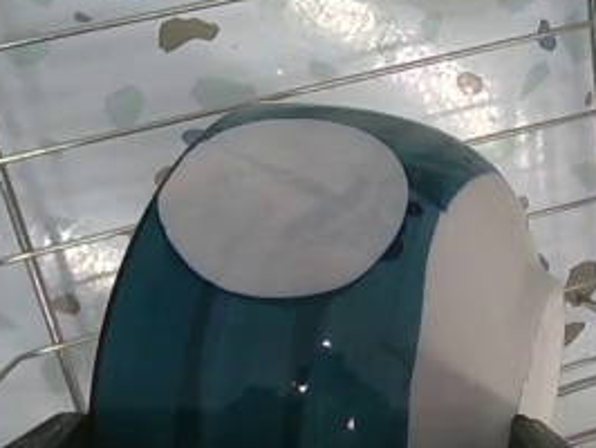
Question: Between the spot at pixel column 462, row 10 and the spot at pixel column 321, row 292, how far is it, in centimeters? Answer in a sentence.
Answer: The estimated distance from the spot at pixel column 462, row 10 to the spot at pixel column 321, row 292 is 19.2 centimeters.

Question: I'd like the distance from the camera to the spot at pixel column 61, row 303. Answer in centimeters. Answer in a sentence.
Answer: The z-distance from the camera to the spot at pixel column 61, row 303 is 30.3 centimeters.

Question: depth of the spot at pixel column 399, row 207
Answer in centimeters. Answer in a sentence.
Answer: Measured from the camera, the spot at pixel column 399, row 207 is 14.5 centimeters away.

